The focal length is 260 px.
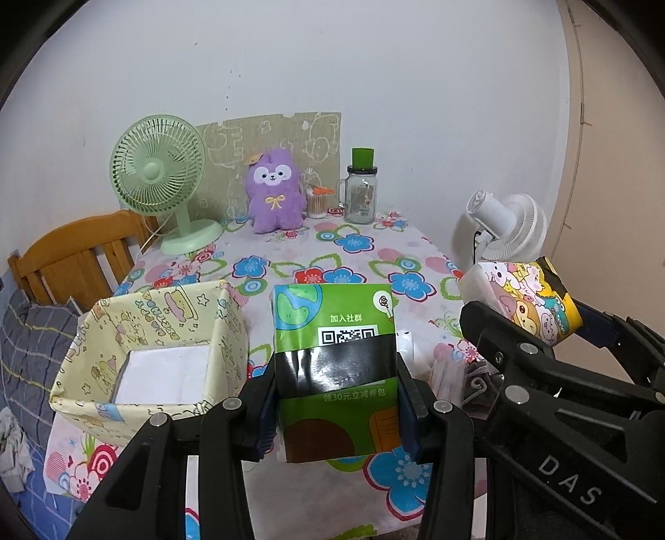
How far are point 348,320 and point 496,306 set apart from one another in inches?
2.63

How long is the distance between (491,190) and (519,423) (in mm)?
1011

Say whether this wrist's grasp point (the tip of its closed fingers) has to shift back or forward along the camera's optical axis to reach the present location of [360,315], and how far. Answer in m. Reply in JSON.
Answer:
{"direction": "back", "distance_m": 0.026}

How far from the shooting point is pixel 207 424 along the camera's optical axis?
0.064 meters

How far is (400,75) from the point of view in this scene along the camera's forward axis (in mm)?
514

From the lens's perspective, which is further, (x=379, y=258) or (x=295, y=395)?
(x=379, y=258)

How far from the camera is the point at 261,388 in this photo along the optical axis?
0.088 metres

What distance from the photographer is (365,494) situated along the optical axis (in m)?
0.169

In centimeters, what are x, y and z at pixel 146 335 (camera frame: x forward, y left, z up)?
(25.8, 23.9, -5.7)

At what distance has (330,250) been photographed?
0.510m

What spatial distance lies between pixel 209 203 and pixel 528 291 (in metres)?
0.742

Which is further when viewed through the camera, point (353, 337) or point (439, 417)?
point (353, 337)

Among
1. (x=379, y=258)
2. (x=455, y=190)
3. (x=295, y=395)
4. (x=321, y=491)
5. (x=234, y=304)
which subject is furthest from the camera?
(x=455, y=190)

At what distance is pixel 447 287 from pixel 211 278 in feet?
1.384

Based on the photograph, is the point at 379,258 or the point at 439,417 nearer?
the point at 439,417

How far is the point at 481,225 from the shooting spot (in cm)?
69.8

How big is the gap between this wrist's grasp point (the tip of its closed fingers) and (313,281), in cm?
29.4

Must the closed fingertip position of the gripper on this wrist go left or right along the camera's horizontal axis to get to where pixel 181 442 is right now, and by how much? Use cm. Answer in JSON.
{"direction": "left", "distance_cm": 4.9}

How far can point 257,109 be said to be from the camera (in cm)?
51.6

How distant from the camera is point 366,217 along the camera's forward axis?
1.994 feet

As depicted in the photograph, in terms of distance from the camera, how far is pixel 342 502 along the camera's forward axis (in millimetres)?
163

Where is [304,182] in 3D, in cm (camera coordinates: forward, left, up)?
(67.0, 8.5, 30.1)

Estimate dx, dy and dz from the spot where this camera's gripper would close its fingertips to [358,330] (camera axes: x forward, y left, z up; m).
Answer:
(-0.029, -0.009, 0.019)

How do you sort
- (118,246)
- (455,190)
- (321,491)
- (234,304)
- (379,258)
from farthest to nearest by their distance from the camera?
1. (455,190)
2. (118,246)
3. (379,258)
4. (234,304)
5. (321,491)

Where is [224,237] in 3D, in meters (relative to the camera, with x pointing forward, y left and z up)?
(0.572, 0.269, 0.129)

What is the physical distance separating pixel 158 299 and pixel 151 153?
319 mm

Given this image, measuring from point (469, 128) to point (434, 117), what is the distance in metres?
0.145
